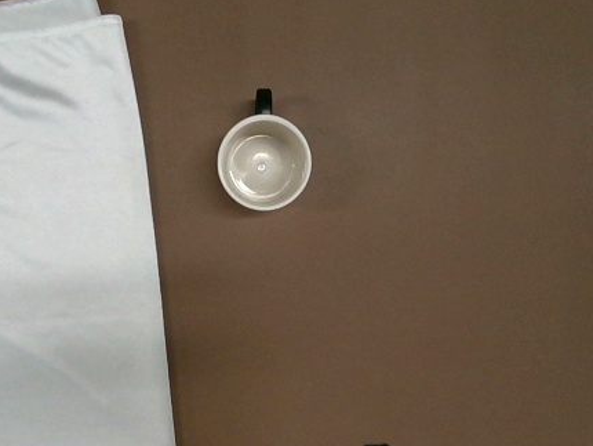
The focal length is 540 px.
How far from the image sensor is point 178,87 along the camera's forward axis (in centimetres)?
61.0

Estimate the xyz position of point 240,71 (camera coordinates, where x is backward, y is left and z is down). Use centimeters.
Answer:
(-61.6, 6.5, -17.2)

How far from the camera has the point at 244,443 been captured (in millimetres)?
639

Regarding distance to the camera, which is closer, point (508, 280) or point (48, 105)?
point (48, 105)

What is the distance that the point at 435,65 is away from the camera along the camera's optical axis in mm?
635

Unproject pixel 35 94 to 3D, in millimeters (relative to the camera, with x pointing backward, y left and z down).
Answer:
(-593, 299, -147)

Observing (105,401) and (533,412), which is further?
(533,412)

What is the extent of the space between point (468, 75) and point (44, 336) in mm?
581

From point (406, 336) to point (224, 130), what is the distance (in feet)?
1.067

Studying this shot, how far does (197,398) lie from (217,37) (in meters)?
0.423

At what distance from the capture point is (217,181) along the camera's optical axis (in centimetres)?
62.1

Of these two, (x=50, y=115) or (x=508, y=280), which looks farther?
(x=508, y=280)

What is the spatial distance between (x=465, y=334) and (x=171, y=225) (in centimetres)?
37.4

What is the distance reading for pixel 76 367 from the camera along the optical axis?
614mm

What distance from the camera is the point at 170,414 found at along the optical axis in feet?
2.060

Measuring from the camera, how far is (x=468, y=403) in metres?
0.660

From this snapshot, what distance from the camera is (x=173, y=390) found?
0.627 m

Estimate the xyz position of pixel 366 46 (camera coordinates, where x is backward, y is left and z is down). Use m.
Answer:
(-0.627, -0.077, -0.198)

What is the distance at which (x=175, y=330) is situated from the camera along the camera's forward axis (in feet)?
2.046

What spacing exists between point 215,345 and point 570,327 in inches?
16.81

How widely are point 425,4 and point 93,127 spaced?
1.313ft
